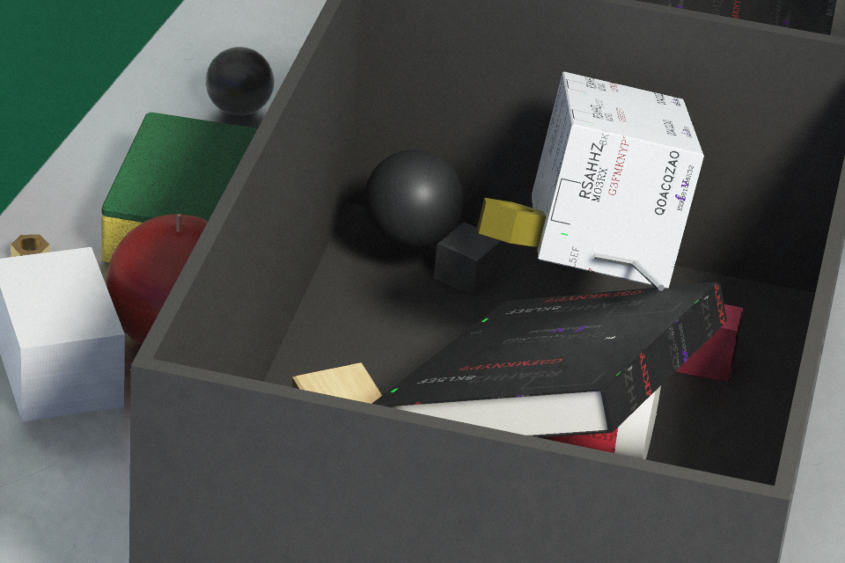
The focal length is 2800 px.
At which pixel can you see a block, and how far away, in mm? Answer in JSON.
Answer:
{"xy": [60, 335], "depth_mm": 1472}

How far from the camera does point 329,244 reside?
1634 mm

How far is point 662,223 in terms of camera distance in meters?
1.436

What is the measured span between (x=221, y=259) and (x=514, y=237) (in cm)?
16.6

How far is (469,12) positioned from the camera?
1.576m

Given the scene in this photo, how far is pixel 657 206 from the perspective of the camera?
4.704 feet

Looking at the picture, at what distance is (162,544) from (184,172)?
0.354m

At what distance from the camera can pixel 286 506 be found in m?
1.288

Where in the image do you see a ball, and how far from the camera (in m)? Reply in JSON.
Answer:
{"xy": [239, 81], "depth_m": 1.715}

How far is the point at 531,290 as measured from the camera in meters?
1.612

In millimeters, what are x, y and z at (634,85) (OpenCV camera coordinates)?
(119, -110, 1578)

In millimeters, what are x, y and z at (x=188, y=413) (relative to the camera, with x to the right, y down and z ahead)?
(-106, 60, 1270)

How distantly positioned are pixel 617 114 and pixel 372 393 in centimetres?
19.5

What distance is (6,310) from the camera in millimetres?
1492

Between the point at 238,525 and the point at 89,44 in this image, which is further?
the point at 89,44

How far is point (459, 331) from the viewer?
157.6cm

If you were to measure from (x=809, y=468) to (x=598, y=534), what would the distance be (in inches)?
11.09

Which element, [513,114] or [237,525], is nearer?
[237,525]

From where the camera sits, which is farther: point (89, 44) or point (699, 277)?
point (89, 44)
